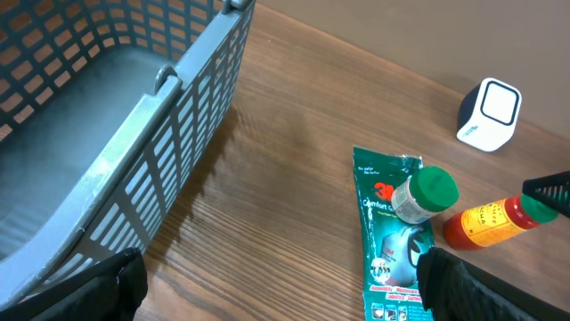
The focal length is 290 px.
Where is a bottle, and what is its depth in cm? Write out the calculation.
Location: (490, 223)
Edges: (493, 203), (505, 239)
Apparent span = √((505 - 493)² + (239 - 203)²) = 38 px
True span ≈ 5.3 cm
Distance = focal length × true span / apparent span = 290 × 5.3 / 38 = 40.4 cm
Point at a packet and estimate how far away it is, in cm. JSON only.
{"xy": [396, 240], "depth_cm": 44.9}
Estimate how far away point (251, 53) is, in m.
0.606
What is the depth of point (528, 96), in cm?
64.6
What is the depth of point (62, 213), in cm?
15.5
